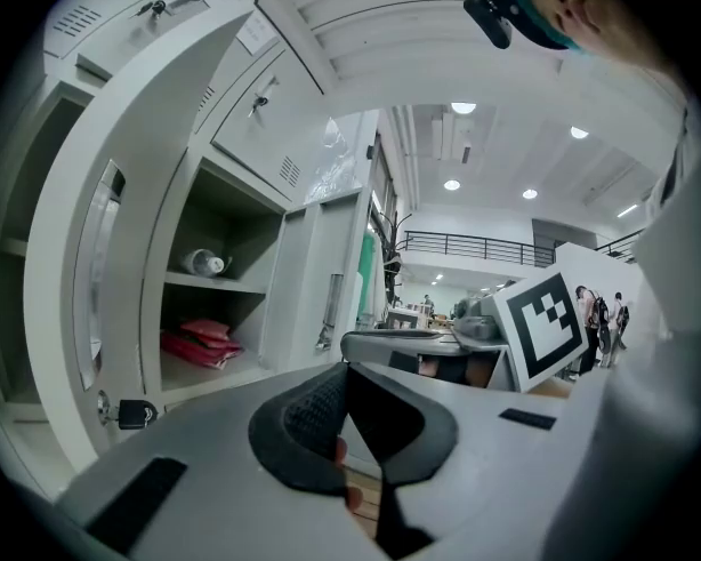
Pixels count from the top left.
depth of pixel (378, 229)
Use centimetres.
I'd say 395.4 cm.
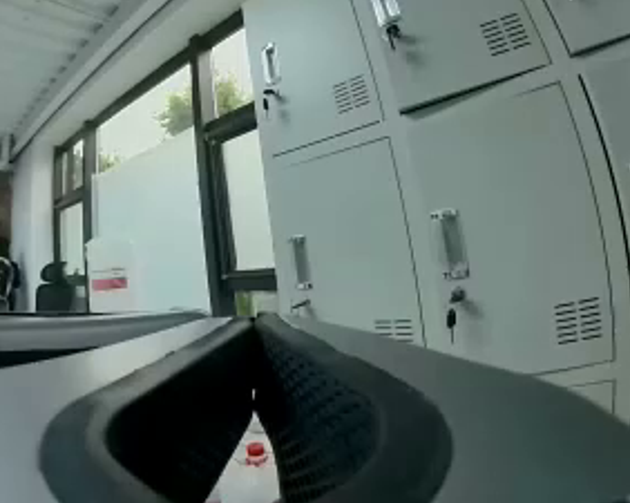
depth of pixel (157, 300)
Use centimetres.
I'd say 232.4 cm.
